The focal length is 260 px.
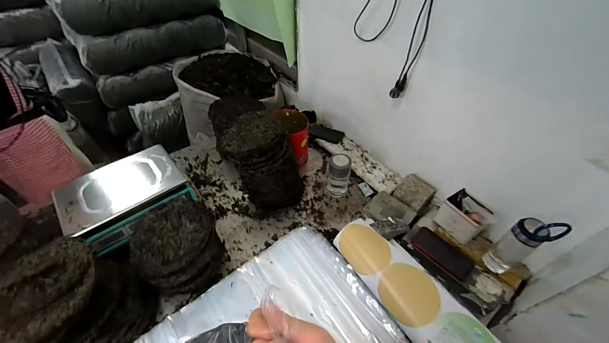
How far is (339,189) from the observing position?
1.028 m

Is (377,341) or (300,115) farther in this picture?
(300,115)

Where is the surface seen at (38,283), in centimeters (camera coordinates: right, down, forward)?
(-52.9, 22.2, 51.9)

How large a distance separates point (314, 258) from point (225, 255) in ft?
0.936

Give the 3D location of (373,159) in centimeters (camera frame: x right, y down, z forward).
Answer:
(28.8, -5.1, 108.7)

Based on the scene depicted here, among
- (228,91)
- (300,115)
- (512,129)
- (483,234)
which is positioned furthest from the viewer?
(228,91)

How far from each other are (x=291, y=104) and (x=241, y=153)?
74.9 centimetres

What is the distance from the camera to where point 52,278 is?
52.8 centimetres

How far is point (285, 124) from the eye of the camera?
110.1 centimetres

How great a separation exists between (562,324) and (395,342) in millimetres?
363

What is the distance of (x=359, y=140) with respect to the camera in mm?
1149

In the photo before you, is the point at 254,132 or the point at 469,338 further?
the point at 254,132

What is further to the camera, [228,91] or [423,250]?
[228,91]

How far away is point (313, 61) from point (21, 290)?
1.127 m

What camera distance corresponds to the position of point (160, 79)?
1674mm

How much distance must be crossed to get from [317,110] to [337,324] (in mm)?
925

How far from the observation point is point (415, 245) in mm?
802

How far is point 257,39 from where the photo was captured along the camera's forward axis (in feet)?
5.150

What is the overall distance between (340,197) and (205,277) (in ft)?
1.755

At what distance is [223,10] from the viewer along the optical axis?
5.313ft

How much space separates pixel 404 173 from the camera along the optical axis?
1.026 m

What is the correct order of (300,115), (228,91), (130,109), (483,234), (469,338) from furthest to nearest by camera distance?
(130,109) > (228,91) > (300,115) > (483,234) > (469,338)

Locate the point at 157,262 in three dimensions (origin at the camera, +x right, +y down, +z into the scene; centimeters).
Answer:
(-35.3, 21.8, 62.7)
